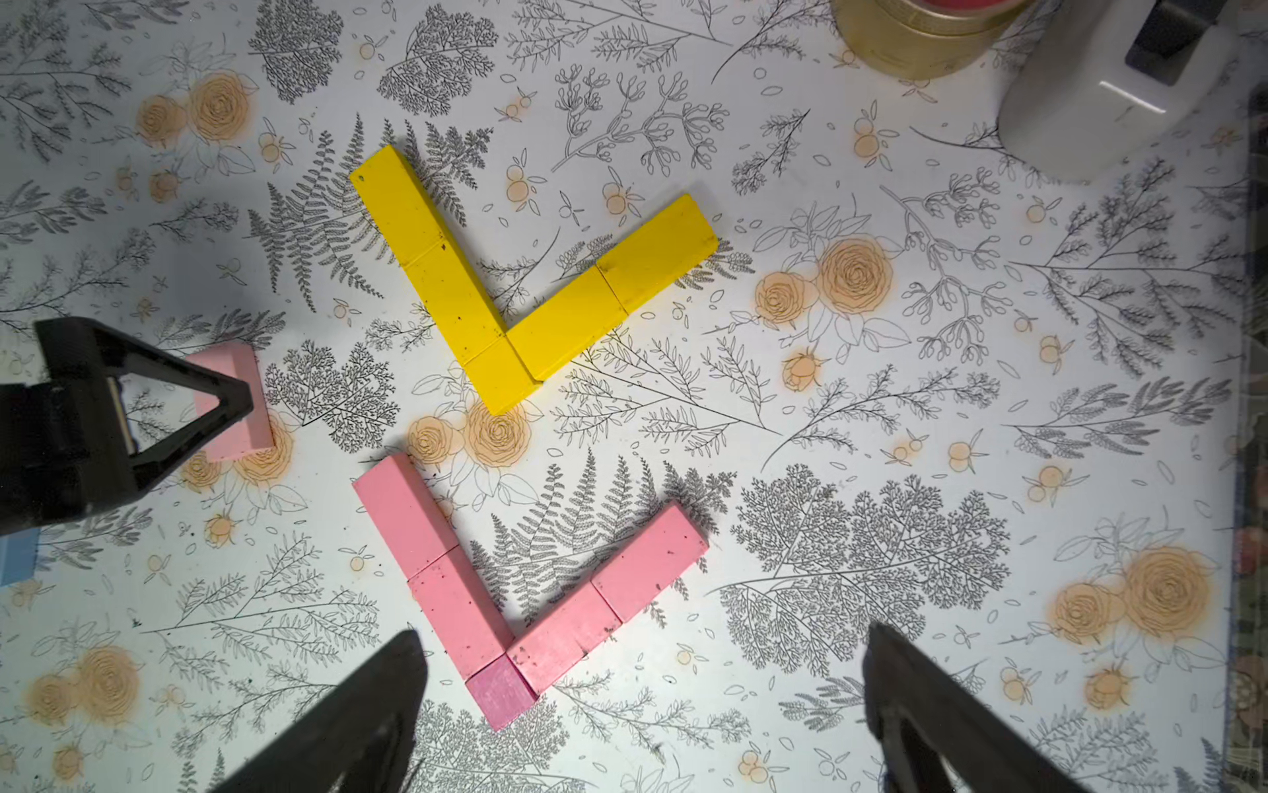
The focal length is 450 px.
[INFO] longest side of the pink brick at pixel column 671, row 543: 61 mm
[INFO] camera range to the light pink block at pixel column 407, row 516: 251 mm
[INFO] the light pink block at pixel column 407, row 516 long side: 61 mm
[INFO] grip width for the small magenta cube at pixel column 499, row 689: 29 mm
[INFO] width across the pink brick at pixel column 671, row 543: 30 mm
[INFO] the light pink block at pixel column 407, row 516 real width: 34 mm
